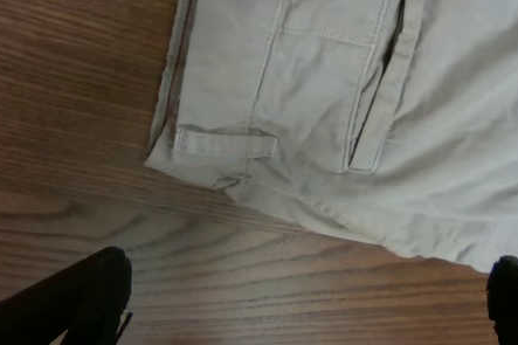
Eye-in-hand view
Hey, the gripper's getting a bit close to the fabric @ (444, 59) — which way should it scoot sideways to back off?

left

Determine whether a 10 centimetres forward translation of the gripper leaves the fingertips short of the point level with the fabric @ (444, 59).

Yes

